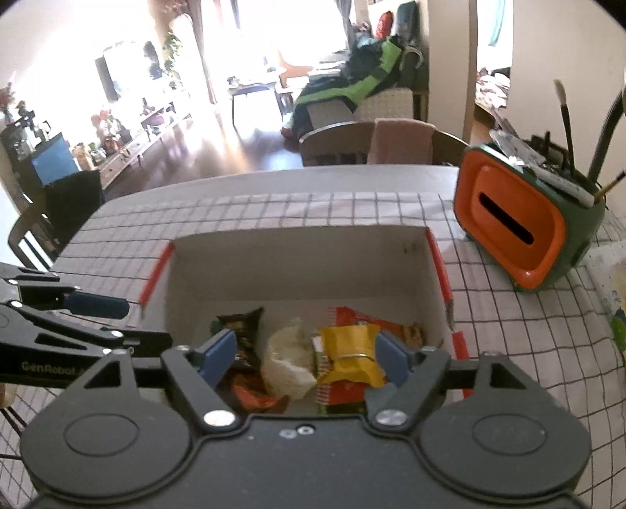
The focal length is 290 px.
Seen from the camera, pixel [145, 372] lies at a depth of 7.4 cm.
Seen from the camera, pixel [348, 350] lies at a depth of 23.1 cm.
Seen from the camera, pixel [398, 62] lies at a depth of 149.2 cm.
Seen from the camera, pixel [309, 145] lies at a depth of 71.2 cm.
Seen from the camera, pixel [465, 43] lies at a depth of 129.7 cm.
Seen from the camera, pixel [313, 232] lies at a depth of 29.0 cm.
